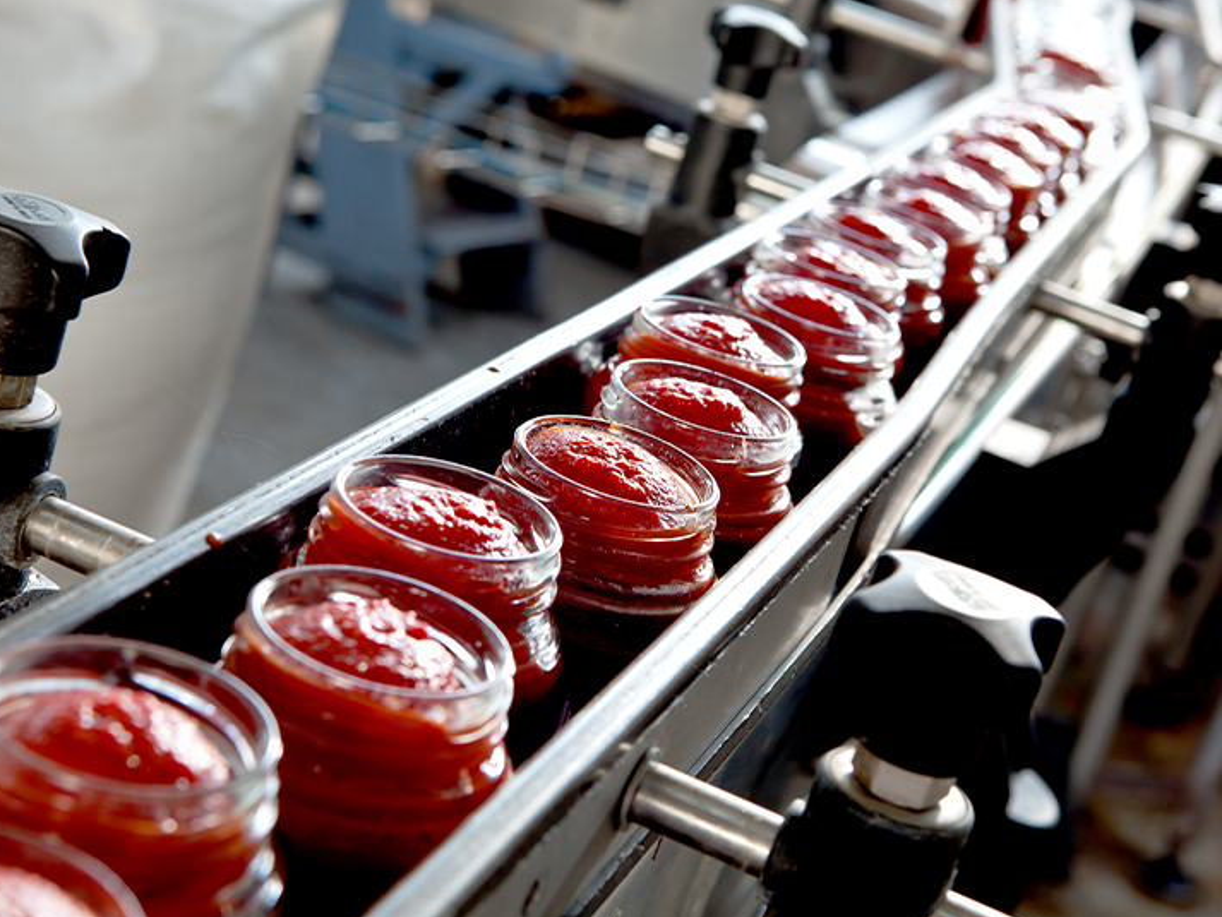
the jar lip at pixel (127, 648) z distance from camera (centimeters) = 42.7
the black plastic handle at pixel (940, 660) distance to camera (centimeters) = 45.5
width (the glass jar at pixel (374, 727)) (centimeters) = 6.5
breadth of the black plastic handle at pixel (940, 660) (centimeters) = 4.8
